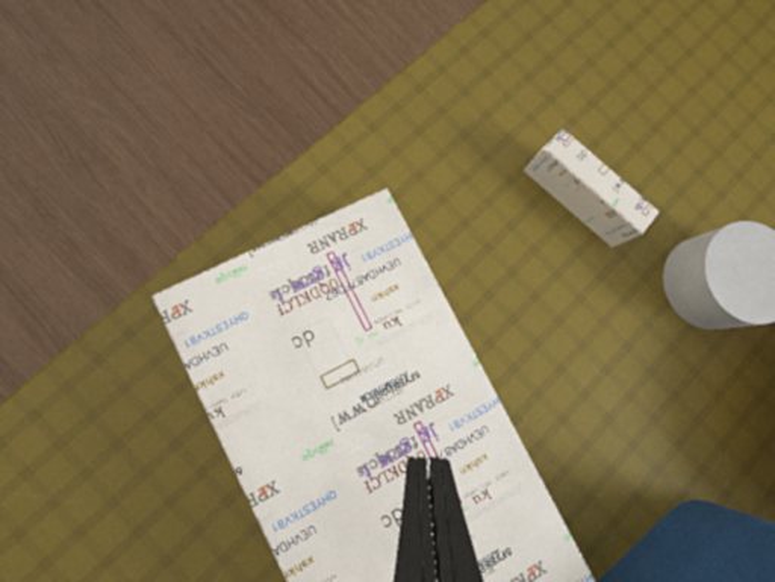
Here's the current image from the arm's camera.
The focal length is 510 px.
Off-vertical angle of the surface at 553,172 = 0 degrees
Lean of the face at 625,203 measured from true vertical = 89 degrees
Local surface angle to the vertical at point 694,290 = 0 degrees
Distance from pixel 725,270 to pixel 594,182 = 7.6 cm
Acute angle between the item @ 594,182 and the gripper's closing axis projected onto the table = 40 degrees
